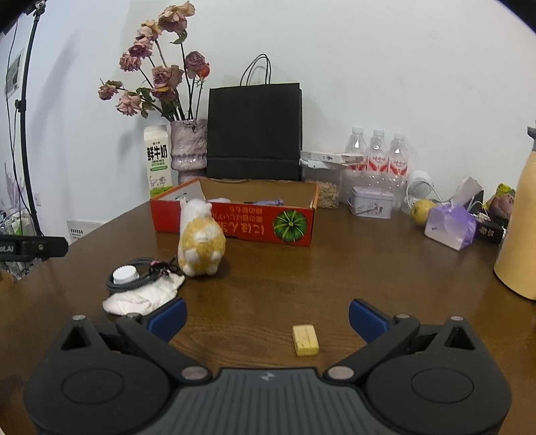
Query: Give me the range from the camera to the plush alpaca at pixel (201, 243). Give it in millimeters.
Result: 278
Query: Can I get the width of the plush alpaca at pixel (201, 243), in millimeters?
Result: 56
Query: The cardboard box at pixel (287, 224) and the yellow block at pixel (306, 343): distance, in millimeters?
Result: 238
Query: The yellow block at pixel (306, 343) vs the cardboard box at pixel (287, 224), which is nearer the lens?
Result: yellow block
